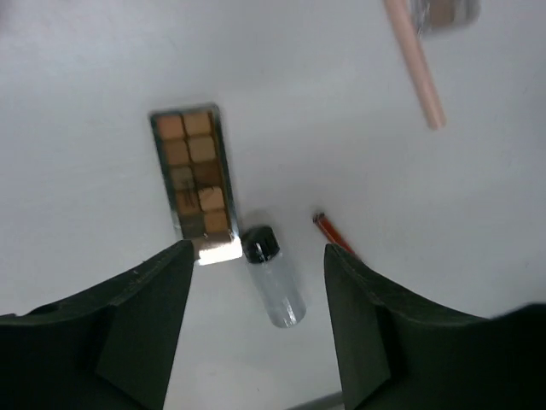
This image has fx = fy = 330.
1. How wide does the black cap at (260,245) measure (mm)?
The black cap at (260,245): about 28 mm.
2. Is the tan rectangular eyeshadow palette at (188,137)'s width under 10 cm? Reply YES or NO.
YES.
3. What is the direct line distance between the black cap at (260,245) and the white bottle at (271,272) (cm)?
3 cm or so.
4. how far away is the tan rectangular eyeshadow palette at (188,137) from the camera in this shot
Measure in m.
Maybe 0.25 m.
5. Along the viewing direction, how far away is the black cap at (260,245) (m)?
Close to 0.27 m.
